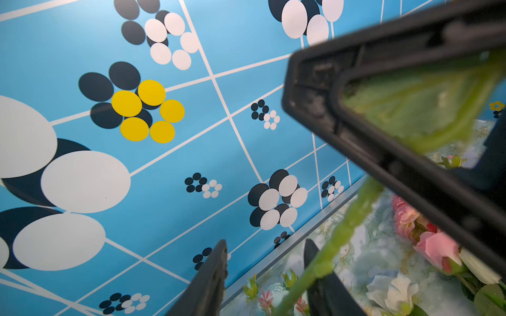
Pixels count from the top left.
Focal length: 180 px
I need to move sideways to line up with the stem located at 320,267, and the move is 24 mm to the right.
The lateral correction needed for the pink rose located at 436,246 is to the right.
The forward offset of the pink rose located at 436,246 from the gripper's fingertips along the gripper's pointing direction is 136 mm.
